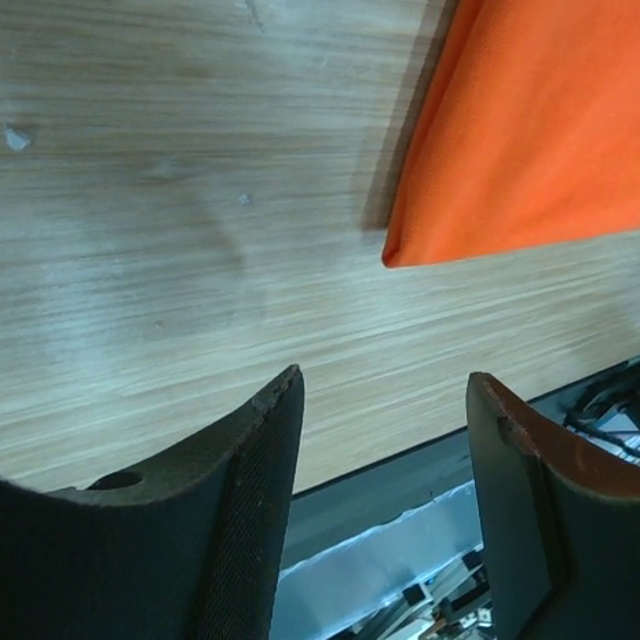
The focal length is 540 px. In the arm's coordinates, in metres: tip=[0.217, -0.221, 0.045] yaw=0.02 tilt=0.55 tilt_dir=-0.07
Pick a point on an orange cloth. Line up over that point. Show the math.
Orange cloth: at (593, 109)
Where the gripper would land: (327, 290)
Gap right in the image ≈ 0.075 m
Gap up in the image ≈ 0.049 m
Image right, in the arm's axes = (cos(yaw), sin(yaw)) = (cos(0.02), sin(0.02)) = (1.000, 0.020)
Image up, in the arm's axes = (-sin(yaw), cos(yaw)) = (-0.020, 1.000)
Move = gap right × image right + gap up × image up = 0.075 × (1.000, 0.020) + 0.049 × (-0.020, 1.000) = (0.074, 0.051) m
New position = tip + move = (0.217, -0.221) + (0.074, 0.051) = (0.291, -0.170) m
Distance to move = √(0.074² + 0.051²) = 0.090 m
Already lined up (within 0.02 m)? 0.090 ≥ 0.02, so no
